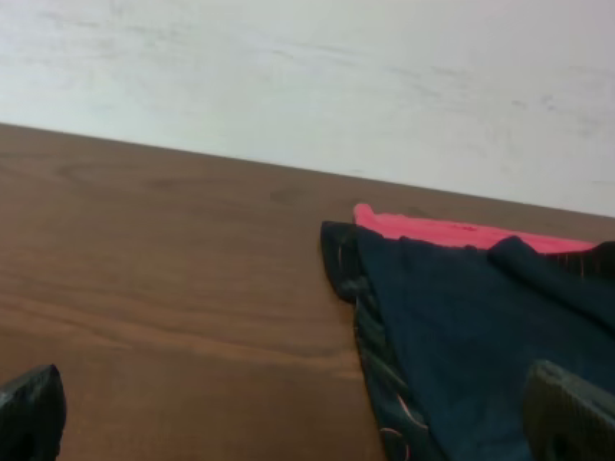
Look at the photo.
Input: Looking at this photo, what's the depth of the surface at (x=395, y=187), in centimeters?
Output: 61.2
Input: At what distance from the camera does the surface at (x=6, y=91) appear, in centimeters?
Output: 56.0
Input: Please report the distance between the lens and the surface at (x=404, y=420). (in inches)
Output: 11.5
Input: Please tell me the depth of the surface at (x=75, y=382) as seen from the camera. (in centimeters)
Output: 27.8
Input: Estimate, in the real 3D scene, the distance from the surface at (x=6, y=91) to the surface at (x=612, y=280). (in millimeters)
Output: 721
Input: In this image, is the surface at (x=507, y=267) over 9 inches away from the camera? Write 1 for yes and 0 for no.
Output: 1
